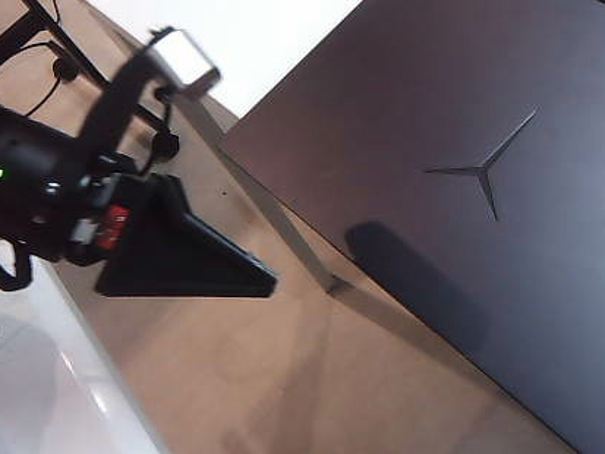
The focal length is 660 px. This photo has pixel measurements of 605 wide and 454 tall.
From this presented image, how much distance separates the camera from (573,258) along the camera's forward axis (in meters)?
0.355

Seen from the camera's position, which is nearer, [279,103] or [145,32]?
[279,103]

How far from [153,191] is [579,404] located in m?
0.232

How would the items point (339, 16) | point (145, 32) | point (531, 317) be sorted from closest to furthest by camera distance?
point (531, 317), point (339, 16), point (145, 32)

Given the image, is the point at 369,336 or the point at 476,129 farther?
the point at 369,336

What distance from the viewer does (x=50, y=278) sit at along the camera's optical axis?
0.512m

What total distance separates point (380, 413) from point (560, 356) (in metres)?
0.834

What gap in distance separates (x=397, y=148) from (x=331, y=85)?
8.0 cm

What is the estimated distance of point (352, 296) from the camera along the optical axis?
125.6cm

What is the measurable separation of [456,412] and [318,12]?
29.89 inches

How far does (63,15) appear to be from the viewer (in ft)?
6.387

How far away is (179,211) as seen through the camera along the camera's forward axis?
33.1 centimetres

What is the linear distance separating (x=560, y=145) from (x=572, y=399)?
0.498 ft

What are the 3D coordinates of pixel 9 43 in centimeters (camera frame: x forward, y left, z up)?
(148.6, 61.7, 39.1)

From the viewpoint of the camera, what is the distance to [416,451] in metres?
1.081

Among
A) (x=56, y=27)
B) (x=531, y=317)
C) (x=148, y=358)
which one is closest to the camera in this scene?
(x=531, y=317)

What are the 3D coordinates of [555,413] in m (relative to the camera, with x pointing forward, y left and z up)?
(0.324, -0.126, -0.093)

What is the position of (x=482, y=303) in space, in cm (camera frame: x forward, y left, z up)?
(36.5, -10.0, -4.3)

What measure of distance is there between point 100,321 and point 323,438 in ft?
1.837

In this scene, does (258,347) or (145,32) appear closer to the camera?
(145,32)

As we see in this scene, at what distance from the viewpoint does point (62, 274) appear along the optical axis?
1.533 m

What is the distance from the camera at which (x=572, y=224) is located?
364 mm

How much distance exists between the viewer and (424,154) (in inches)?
16.69
